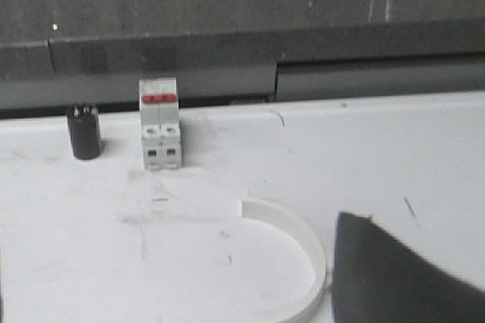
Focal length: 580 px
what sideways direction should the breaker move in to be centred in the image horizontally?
right
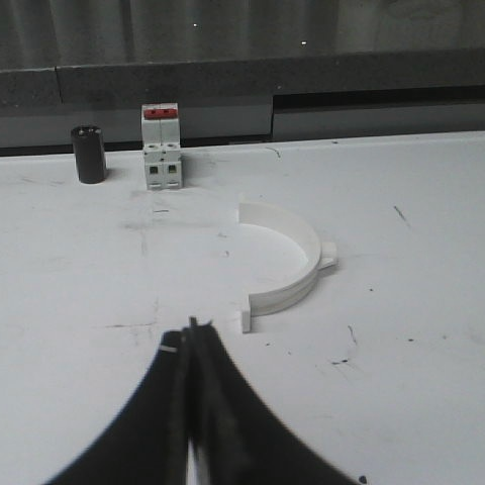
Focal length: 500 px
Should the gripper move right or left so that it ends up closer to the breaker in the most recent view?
left
